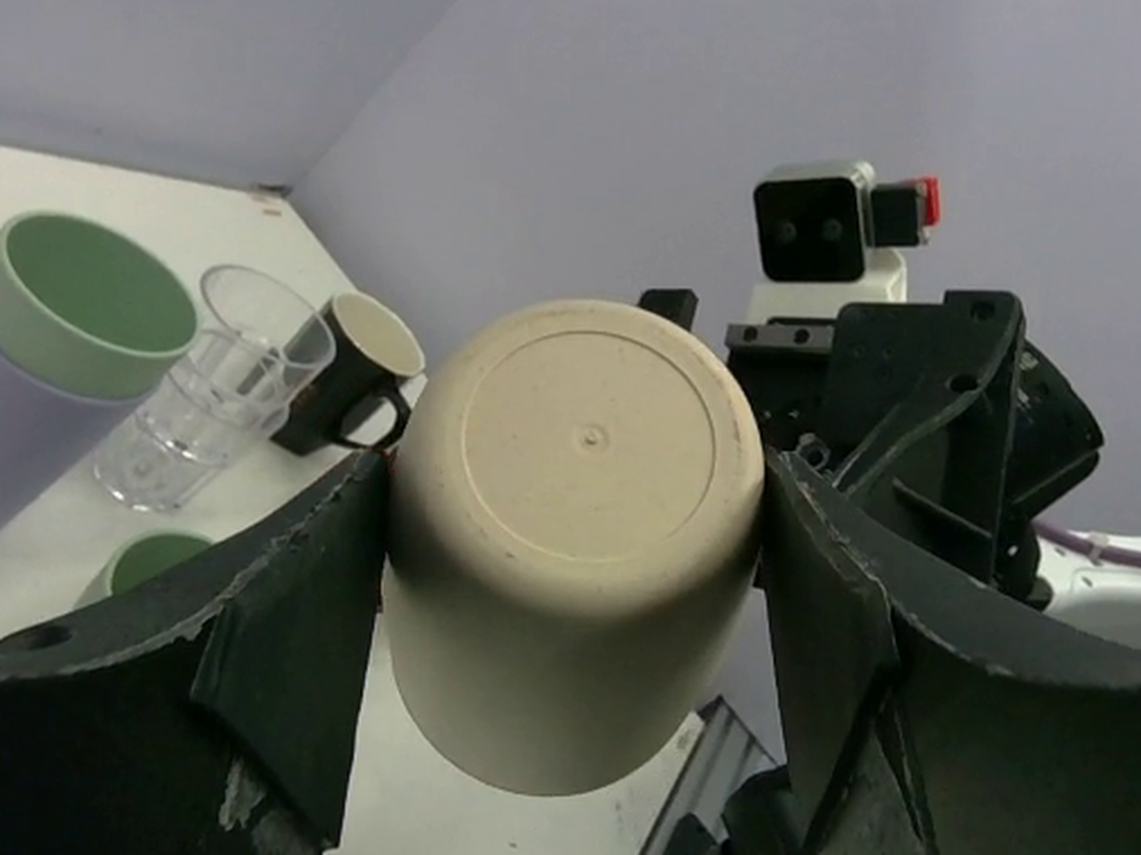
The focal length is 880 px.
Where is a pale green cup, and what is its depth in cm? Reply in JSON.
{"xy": [134, 310], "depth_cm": 41.9}
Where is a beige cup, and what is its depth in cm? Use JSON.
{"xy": [578, 486], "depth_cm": 12.6}
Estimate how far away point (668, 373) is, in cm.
13.7
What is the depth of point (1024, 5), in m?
0.780
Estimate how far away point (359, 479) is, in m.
0.126
